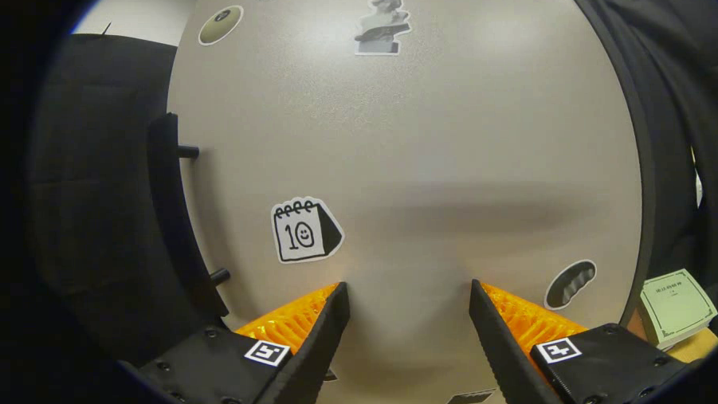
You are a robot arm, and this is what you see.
Q1. Measure the surface at <464, 244> to the light grey matte door at <413, 150>, straight line. Measure in centimetres. Answer in a sentence.
A1. The real-world distance between the surface at <464, 244> and the light grey matte door at <413, 150> is approximately 6.8 centimeters.

Q2. Measure the surface at <222, 110> to the surface at <472, 90>, straight line. Measure in centimetres. Answer in a sentence.
A2. The real-world distance between the surface at <222, 110> and the surface at <472, 90> is approximately 17.1 centimeters.

Q3. Measure the surface at <480, 127> to the surface at <256, 185>, straight line. Measure in centimetres. Answer in a sentence.
A3. The real-world distance between the surface at <480, 127> and the surface at <256, 185> is approximately 14.2 centimeters.

